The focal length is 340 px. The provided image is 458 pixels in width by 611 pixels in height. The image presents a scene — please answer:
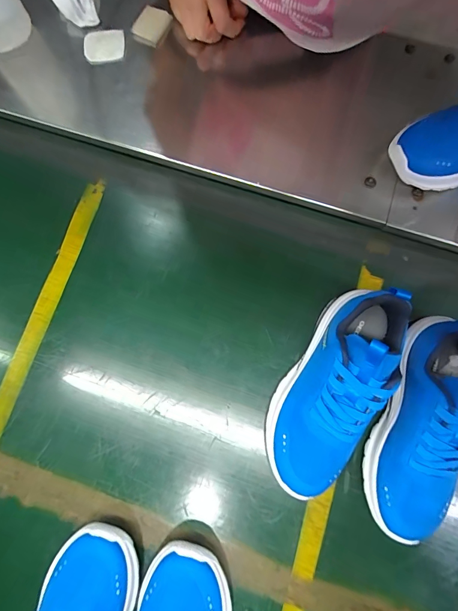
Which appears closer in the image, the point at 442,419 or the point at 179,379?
the point at 442,419

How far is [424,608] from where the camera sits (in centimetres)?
33.4

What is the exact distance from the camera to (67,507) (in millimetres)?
356

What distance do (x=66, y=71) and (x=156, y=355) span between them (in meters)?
0.494

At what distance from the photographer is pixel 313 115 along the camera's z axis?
515 millimetres

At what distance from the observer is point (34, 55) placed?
505mm

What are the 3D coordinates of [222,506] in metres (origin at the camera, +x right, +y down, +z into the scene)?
(-0.007, 0.206, 0.350)

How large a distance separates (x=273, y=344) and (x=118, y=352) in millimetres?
175

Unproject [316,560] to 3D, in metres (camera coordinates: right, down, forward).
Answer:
(0.087, 0.253, 0.340)

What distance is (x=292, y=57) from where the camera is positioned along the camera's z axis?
1.629 feet

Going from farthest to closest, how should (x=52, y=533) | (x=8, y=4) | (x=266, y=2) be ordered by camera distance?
1. (x=8, y=4)
2. (x=52, y=533)
3. (x=266, y=2)

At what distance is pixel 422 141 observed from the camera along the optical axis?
363mm

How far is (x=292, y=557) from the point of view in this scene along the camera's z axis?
34.2cm

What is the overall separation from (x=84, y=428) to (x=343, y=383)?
27.6cm

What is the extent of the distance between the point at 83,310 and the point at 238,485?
260 mm

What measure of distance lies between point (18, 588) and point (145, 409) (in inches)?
8.30

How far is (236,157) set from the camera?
1.757 ft

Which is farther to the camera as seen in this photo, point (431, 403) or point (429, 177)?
point (429, 177)

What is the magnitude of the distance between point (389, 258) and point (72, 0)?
526 mm

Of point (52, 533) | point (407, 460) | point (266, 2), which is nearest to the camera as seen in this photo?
point (266, 2)

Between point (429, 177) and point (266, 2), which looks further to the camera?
point (429, 177)

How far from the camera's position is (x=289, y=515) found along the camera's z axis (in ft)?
1.152

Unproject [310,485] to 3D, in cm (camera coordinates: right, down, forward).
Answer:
(7.6, 16.8, 31.8)
